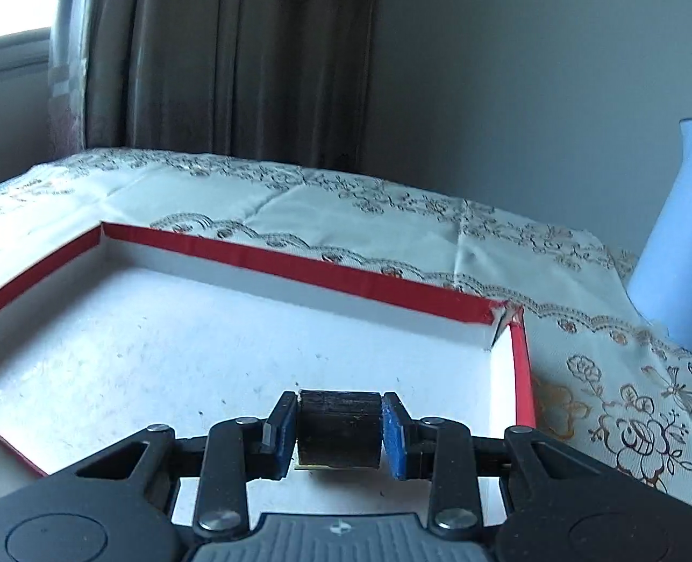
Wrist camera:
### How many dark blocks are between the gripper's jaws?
There is one dark block between the jaws.

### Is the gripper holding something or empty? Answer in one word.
Holding

### The box floor near column 127, row 356 and the point at column 290, row 45: which is further from the camera?
It would be the point at column 290, row 45.

### What's the spatial distance between the short dark-skinned chunk near column 339, row 428 and the point at column 645, row 300, in cm? Roughly is fine.
~38cm

### How far does the camera sit from the short dark-skinned chunk near column 339, row 428, in cm? Roughly is fine.
Roughly 13cm from the viewpoint.

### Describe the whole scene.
A black gripper with blue pads grips a short dark piece over a shallow white tray with red edges. The tray rests on a pale cloth with brown floral patterns, and part of a light blue object stands at the right. Behind are a dark curtain and a plain grey wall, with a bright window at the upper left.

